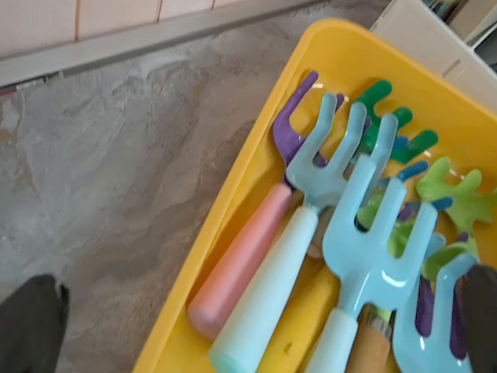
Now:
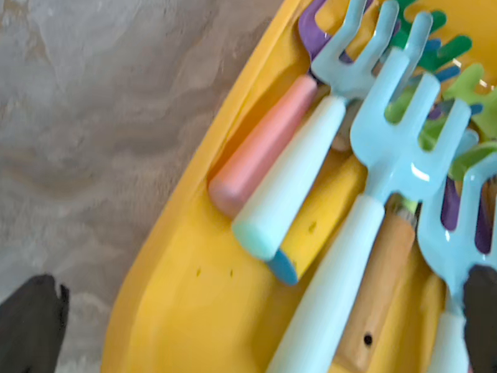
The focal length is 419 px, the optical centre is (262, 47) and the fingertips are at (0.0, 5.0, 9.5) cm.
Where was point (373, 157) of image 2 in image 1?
[345, 268]
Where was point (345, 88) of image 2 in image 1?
[319, 194]
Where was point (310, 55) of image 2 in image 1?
[285, 160]
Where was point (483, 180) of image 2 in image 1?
[456, 279]
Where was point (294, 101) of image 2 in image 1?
[269, 212]
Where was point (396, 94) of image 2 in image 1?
[366, 198]
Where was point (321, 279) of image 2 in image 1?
out of view
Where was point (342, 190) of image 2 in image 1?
[317, 304]
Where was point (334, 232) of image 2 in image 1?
[309, 351]
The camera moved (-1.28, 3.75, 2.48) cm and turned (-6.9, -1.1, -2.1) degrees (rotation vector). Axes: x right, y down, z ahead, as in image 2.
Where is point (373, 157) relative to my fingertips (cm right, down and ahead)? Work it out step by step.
Match in image 1: (345, 268)
Lens distortion: small, but non-square pixels can throw off triangulation
Depth by eye ≈ 25.1 cm
Right of the camera ≈ 6.7 cm
Down from the camera ≈ 6.1 cm
From the fingertips = (right, down, depth) − fingertips = (6.7, 6.1, 25.1) − (0.0, 5.0, 9.5) = (6.7, 1.1, 15.6) cm
Would closing now pinch that exact spot? no
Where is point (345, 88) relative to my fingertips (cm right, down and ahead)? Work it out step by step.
Match in image 1: (319, 194)
Lens distortion: small, but non-square pixels can throw off triangulation
Depth by eye ≈ 28.4 cm
Right of the camera ≈ 5.7 cm
Down from the camera ≈ 2.6 cm
From the fingertips = (right, down, depth) − fingertips = (5.7, 2.6, 28.4) − (0.0, 5.0, 9.5) = (5.7, -2.4, 18.9) cm
Would closing now pinch that exact spot? no
